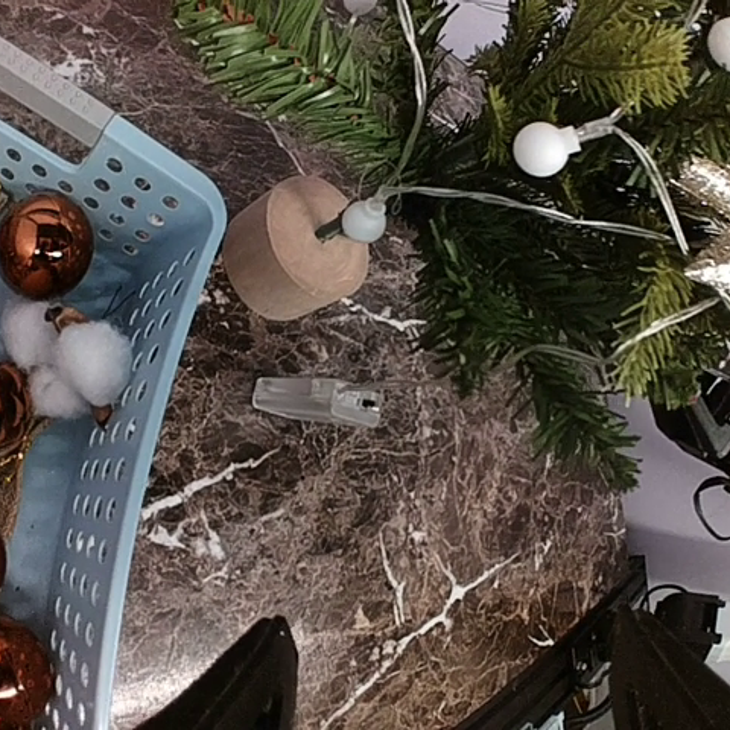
<question>Identify which of the ball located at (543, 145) and the cotton boll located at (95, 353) is farther from the gripper's fingertips.</question>
<answer>the cotton boll</answer>
<question>From the gripper, is the tree toward the left or right edge of the image?</question>
<answer>right</answer>
<question>Should the gripper move up or down in the image if it needs to get away from the tree?</question>
<answer>down</answer>
<question>Assess: does a 19 cm forward motion of the gripper leave the fingertips short of the tree? Yes or no?</question>
<answer>no</answer>
